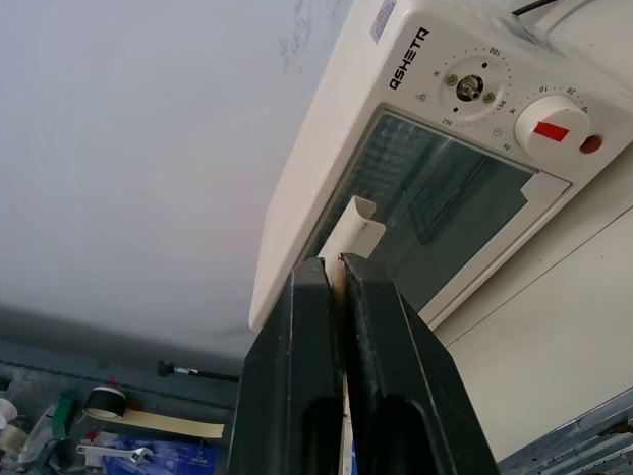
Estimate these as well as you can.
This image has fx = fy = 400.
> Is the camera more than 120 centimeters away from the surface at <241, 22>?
No.
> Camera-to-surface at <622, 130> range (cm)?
25.8 centimeters.
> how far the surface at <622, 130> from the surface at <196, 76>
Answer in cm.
50.4 centimeters.
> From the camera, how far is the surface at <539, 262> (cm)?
34.5 centimeters.
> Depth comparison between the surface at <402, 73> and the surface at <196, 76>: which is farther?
The surface at <196, 76>.
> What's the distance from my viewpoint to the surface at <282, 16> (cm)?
50.4 centimeters.
